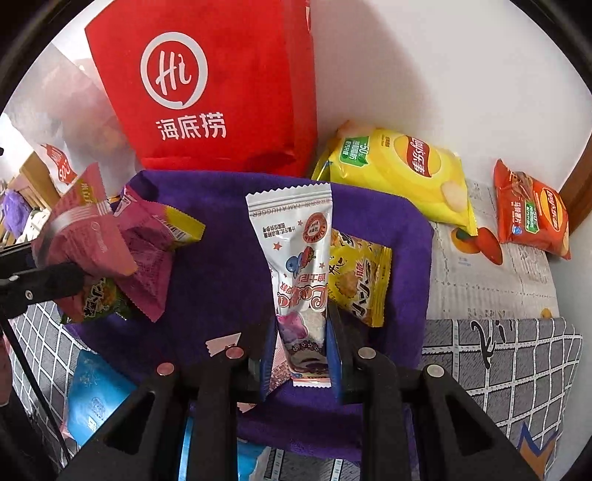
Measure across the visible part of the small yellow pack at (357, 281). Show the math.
True size ≈ 5.2 cm
Edges: (353, 313), (363, 240)
Size in pixels = √((363 - 353)² + (313 - 240)²) = 74 px
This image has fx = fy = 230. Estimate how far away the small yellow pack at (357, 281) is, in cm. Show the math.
Depth = focal length · true size / size in pixels = 230 · 5.2 / 74 = 16.2 cm
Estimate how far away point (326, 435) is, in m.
0.103
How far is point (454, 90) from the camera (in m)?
0.172
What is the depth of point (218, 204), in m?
0.230
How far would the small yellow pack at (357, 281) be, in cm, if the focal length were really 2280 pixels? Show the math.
Depth = focal length · true size / size in pixels = 2280 · 5.2 / 74 = 160.2 cm
